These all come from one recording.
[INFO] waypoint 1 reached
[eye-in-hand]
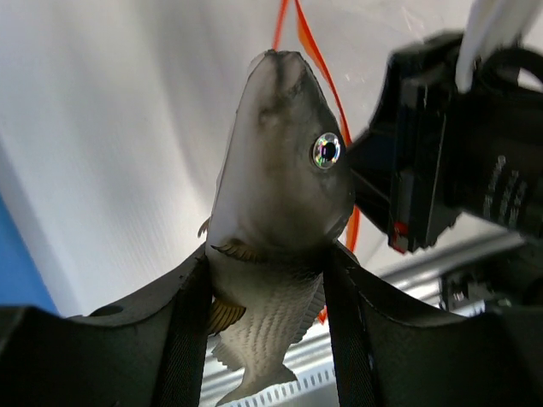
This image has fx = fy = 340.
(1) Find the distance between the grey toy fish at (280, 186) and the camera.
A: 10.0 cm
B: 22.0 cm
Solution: A
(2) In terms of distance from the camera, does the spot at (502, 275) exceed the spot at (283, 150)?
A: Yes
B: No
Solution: A
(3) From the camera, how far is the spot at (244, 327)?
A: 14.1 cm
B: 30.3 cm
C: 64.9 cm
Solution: A
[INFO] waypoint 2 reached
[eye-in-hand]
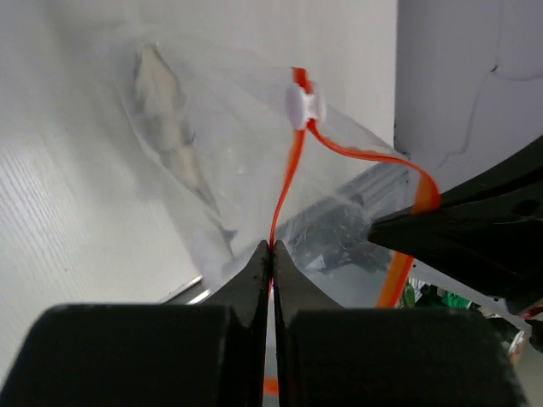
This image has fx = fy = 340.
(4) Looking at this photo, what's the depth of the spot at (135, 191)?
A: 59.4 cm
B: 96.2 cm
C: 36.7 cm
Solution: C
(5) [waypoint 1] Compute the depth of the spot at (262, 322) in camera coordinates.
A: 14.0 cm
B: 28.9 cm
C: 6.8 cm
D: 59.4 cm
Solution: A
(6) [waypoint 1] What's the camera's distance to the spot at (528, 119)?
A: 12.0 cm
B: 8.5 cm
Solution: A
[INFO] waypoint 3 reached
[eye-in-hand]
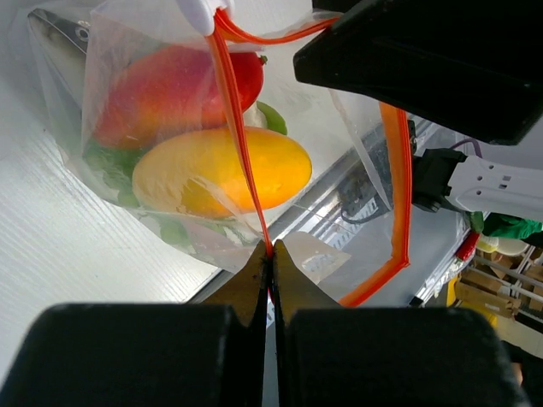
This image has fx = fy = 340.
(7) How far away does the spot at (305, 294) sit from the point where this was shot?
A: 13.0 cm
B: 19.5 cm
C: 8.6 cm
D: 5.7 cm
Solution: C
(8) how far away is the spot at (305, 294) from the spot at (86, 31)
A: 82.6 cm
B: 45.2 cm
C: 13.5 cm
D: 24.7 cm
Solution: D
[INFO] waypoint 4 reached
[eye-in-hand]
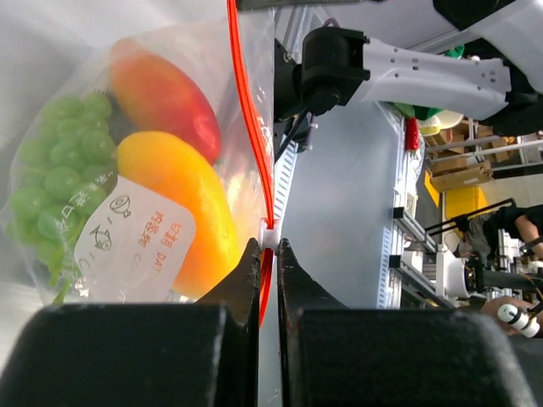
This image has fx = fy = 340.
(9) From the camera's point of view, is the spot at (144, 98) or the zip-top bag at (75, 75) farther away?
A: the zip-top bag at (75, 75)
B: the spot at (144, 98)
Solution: A
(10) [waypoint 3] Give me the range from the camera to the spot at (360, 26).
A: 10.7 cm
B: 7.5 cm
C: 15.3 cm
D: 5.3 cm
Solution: A
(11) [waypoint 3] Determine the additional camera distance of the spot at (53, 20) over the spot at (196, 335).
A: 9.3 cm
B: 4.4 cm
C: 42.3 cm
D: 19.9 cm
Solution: D
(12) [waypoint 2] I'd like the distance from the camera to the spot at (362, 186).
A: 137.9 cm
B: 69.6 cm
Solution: B
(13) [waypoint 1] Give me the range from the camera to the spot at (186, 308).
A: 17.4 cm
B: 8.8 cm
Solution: B
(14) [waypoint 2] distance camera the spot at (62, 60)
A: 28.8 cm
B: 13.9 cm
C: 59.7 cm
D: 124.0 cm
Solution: A
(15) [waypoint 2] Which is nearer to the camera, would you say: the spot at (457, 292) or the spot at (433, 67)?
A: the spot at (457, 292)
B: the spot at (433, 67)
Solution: A
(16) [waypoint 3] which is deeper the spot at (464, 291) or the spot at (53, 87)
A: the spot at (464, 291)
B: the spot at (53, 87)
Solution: A
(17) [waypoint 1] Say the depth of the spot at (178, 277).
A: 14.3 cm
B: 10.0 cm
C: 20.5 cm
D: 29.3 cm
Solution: B
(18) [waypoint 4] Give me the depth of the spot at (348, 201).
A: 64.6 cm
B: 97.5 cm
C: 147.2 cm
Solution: A
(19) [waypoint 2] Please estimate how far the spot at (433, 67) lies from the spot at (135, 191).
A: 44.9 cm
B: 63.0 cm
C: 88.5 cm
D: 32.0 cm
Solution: B
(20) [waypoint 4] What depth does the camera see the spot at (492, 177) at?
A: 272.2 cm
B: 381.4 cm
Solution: B
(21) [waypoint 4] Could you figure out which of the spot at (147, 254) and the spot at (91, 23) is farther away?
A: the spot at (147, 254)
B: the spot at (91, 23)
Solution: B
